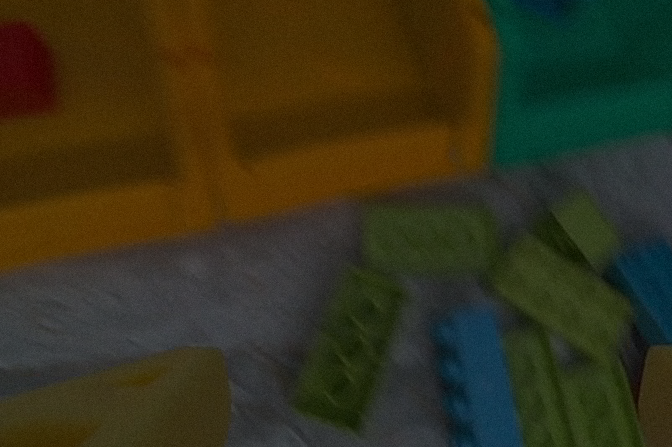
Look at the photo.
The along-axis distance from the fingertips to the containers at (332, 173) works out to 17.8 centimeters.
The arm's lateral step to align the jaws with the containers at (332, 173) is 4.2 centimeters left.
